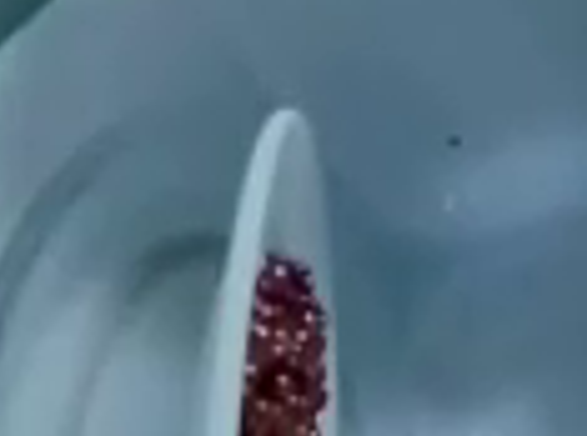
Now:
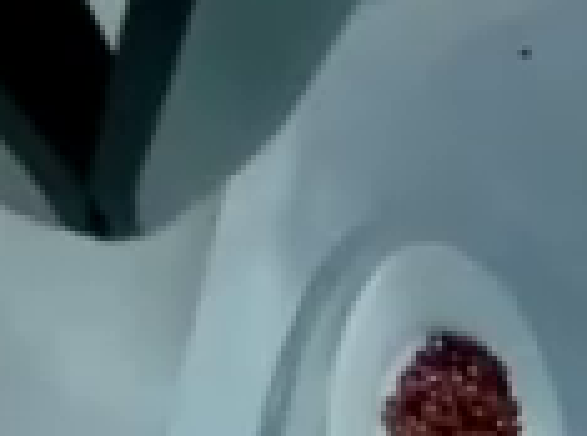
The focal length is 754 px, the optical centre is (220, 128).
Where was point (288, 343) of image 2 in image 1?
[10, 279]
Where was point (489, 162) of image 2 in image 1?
[284, 68]
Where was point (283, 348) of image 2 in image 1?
[3, 286]
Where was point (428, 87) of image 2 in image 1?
out of view
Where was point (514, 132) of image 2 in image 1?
[316, 34]
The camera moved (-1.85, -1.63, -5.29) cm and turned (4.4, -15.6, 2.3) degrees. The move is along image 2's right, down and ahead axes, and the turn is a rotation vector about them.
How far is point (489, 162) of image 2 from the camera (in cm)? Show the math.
Same point in image 1: (284, 68)
Lens distortion: too large to triangulate
Estimated depth ≈ 28.2 cm
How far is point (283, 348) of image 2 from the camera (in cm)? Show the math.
Same point in image 1: (3, 286)
Lens distortion: too large to triangulate
Estimated depth ≈ 20.1 cm
